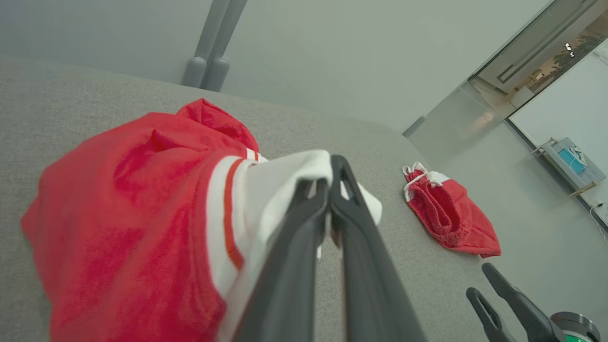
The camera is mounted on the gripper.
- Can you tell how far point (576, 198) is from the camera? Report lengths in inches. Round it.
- Around 102 in
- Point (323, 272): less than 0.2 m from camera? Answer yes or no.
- No
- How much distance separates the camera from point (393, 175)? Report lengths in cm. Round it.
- Around 47 cm
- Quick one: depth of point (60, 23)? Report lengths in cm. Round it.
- Around 46 cm
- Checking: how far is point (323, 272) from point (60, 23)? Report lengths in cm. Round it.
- Around 60 cm
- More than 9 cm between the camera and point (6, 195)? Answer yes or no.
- Yes
